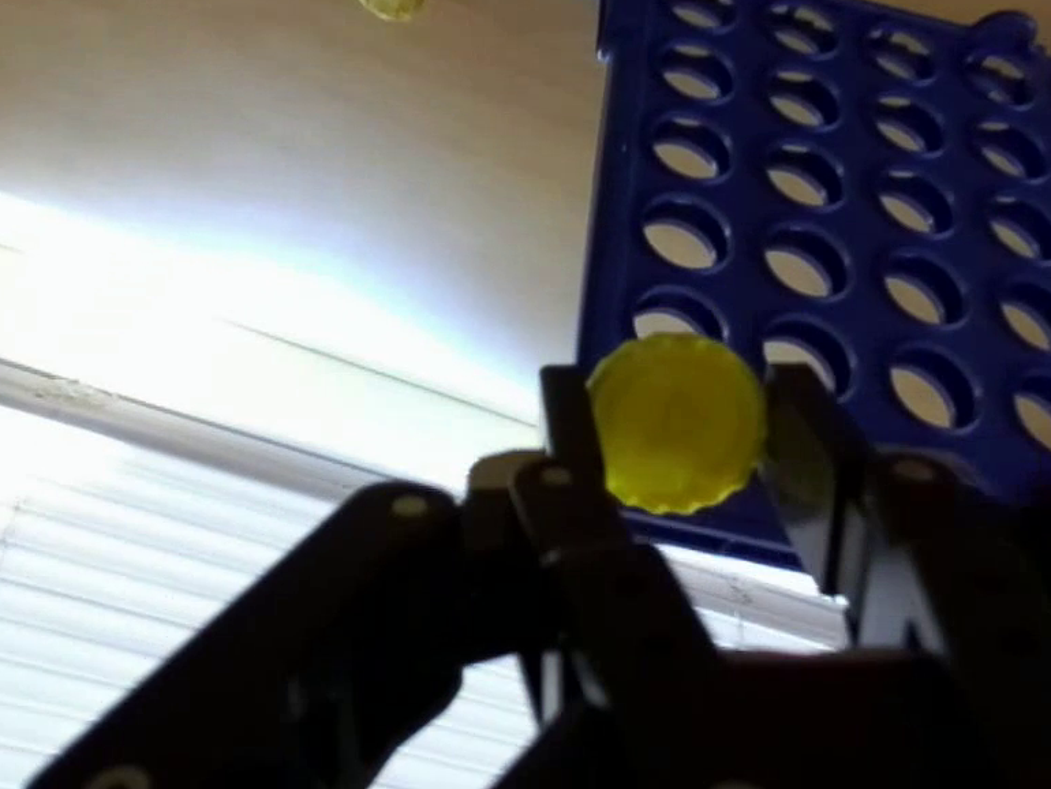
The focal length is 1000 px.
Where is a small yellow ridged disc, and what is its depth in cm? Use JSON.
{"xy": [674, 389], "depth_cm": 16.6}
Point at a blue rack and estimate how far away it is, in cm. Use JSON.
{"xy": [1038, 239], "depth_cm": 29.3}
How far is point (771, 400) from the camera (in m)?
0.16
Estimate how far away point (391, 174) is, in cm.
53.2
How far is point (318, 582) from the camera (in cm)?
10.4
